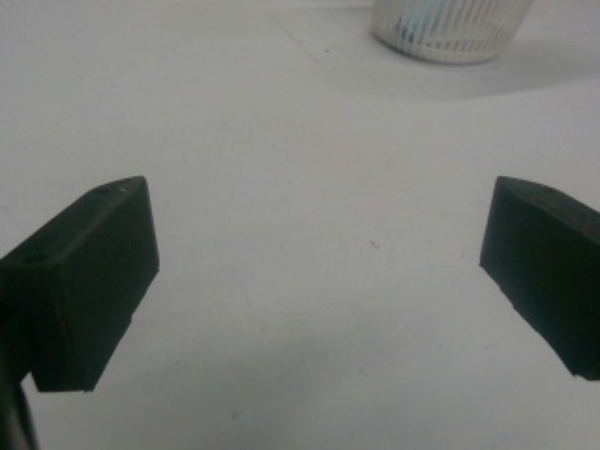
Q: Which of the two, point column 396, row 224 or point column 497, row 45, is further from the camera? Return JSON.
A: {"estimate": "point column 497, row 45"}
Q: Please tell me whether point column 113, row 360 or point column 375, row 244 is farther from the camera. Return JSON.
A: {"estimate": "point column 375, row 244"}
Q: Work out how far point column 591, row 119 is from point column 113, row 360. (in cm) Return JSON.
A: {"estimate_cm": 35.3}
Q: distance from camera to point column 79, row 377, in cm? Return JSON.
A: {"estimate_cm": 6.9}
